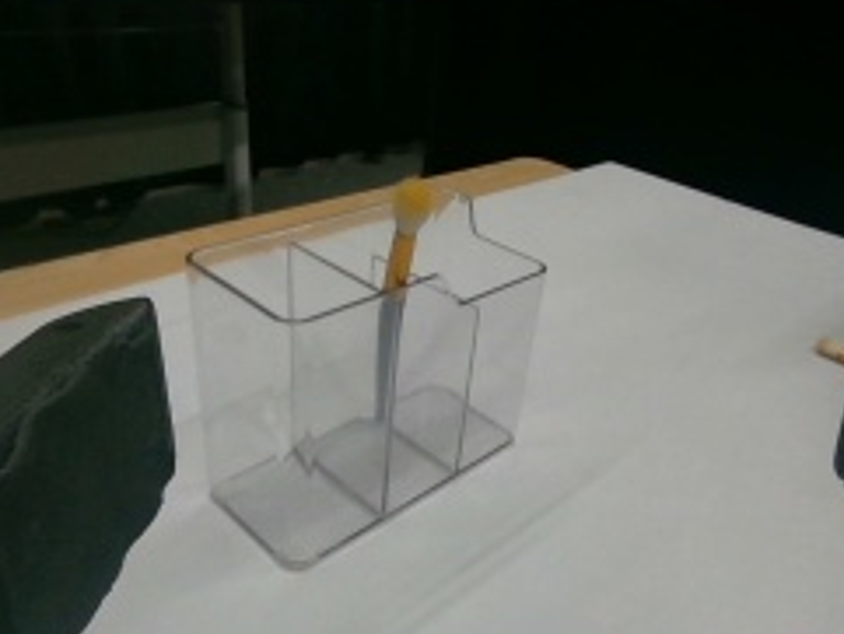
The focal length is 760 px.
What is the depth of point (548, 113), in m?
1.45
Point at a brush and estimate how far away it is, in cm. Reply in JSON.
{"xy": [397, 299], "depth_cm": 24.3}
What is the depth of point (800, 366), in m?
0.44
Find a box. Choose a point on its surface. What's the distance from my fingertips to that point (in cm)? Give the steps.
Where the fingertips would meet: pixel (519, 381), depth: about 11.2 cm
Box: pixel (365, 383), depth: about 25.0 cm
Ahead = object depth - fingertip depth = 25.0 - 11.2 = 13.8 cm
Right of the fingertips: about -3.8 cm
Down from the fingertips: about 0.3 cm
Total distance = sqrt(ahead^2 + right^2 + down^2) = sqrt(13.8^2 + (-3.8)^2 + 0.3^2) = 14.3 cm
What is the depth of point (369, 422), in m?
0.26
